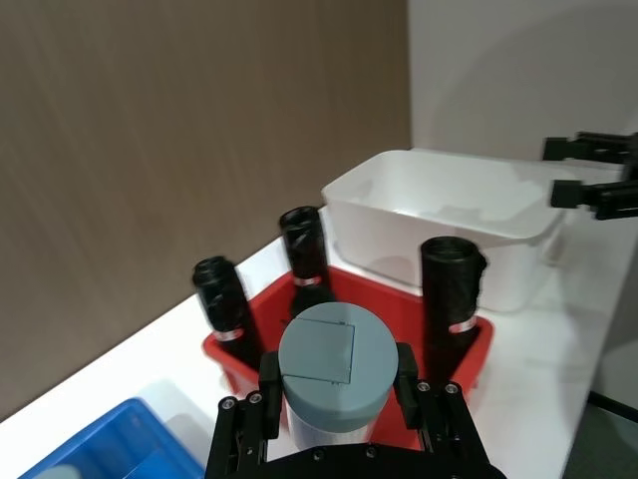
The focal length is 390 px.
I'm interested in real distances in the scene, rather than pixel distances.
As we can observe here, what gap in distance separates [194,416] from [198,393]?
1.15 inches

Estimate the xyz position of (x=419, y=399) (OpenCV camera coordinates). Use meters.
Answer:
(0.039, 0.065, 0.154)

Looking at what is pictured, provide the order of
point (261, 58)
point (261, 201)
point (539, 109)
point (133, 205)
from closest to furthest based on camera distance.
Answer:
point (133, 205), point (261, 58), point (261, 201), point (539, 109)

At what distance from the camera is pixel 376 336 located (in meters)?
0.170

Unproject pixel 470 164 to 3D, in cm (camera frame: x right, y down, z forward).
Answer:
(22.9, -10.8, 60.2)

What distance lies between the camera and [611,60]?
0.663 meters

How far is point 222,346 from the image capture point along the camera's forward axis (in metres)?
0.389

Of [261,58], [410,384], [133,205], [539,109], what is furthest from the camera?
[539,109]

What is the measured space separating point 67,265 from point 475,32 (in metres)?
0.814

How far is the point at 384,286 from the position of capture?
44.5 cm

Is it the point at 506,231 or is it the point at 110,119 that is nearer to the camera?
the point at 110,119

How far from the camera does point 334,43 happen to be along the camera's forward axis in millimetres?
708

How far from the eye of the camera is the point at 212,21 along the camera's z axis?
20.69 inches

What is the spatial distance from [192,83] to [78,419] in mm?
431

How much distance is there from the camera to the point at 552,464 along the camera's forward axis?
12.84 inches

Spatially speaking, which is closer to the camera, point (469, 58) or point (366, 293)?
point (366, 293)

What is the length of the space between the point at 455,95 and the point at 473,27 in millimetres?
136

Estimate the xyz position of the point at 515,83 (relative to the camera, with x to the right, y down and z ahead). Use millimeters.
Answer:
(386, -300, 772)

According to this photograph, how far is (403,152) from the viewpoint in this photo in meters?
0.666

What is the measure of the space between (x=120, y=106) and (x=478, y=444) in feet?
1.621

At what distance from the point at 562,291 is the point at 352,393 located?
17.84 inches

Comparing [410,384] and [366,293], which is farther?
[366,293]

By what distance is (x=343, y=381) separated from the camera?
0.160 metres
